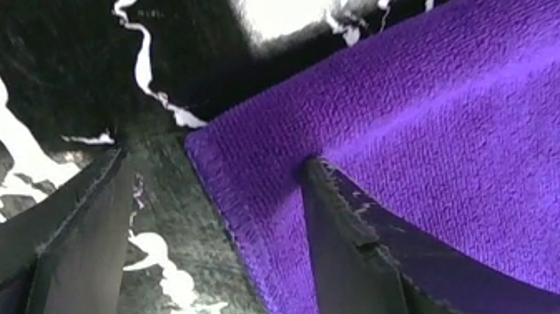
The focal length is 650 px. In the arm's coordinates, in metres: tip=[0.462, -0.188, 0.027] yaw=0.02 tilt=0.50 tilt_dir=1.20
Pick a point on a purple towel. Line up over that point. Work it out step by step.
Purple towel: pixel (557, 120)
Spot straight below the gripper: (216, 171)
Gap right in the image ≈ 0.089 m
Gap up in the image ≈ 0.005 m
Image right, in the arm's axes = (cos(yaw), sin(yaw)) = (cos(0.02), sin(0.02)) = (1.000, 0.020)
Image up, in the arm's axes = (-sin(yaw), cos(yaw)) = (-0.020, 1.000)
Move = gap right × image right + gap up × image up = 0.089 × (1.000, 0.020) + 0.005 × (-0.020, 1.000) = (0.089, 0.007) m
Goal = tip + move = (0.462, -0.188) + (0.089, 0.007) = (0.551, -0.181) m
Distance to move = √(0.089² + 0.007²) = 0.089 m
Lined up to begin with (within 0.02 m)? 0.089 ≥ 0.02, so no
